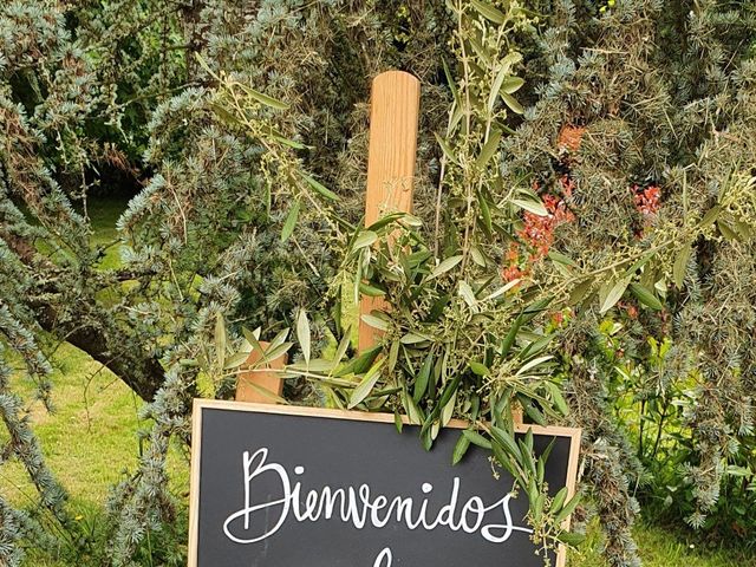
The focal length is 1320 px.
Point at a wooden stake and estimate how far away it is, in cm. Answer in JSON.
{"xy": [390, 163], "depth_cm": 169.0}
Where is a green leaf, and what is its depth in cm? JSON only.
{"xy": [220, 340], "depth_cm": 168.6}
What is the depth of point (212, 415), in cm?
168.2
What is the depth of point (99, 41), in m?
2.077
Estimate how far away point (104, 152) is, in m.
2.039
